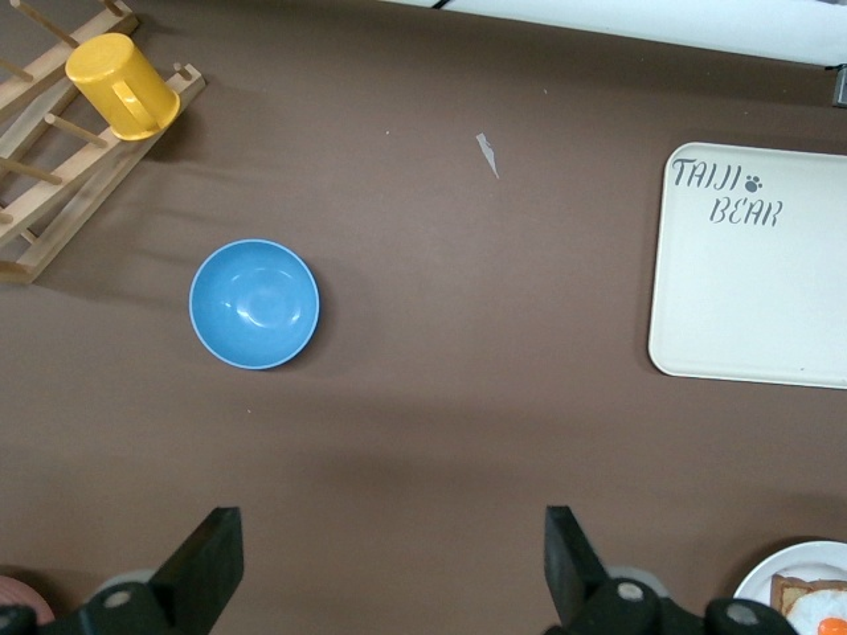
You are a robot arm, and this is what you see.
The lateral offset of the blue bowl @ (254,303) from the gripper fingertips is 7.2 in to the left.
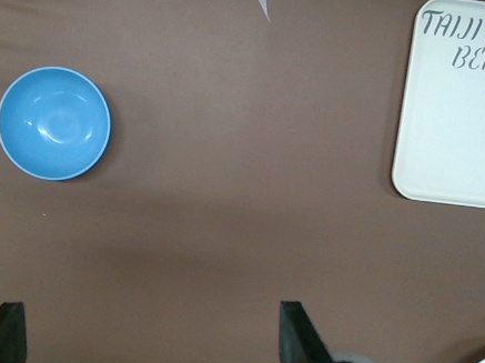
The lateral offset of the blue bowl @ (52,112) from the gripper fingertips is 6.0 in to the left.
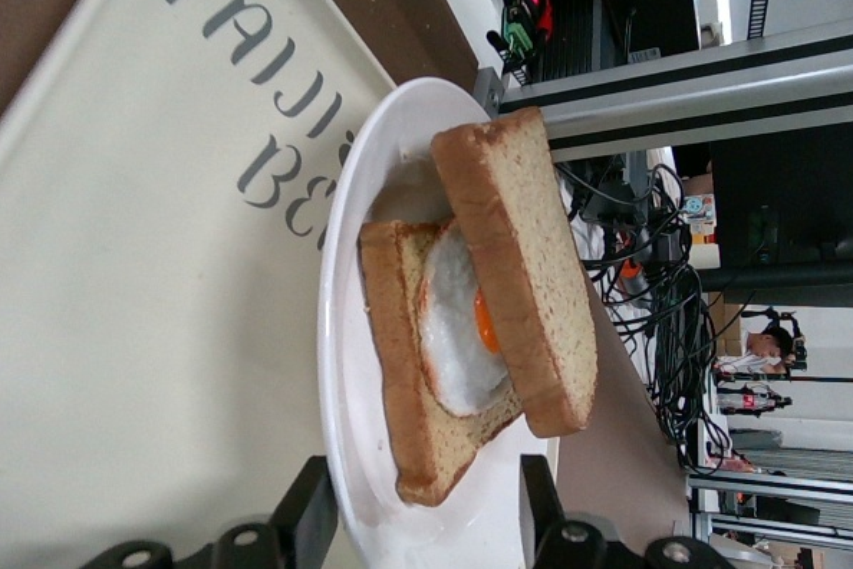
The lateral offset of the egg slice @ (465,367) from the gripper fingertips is 0.5 in to the right.
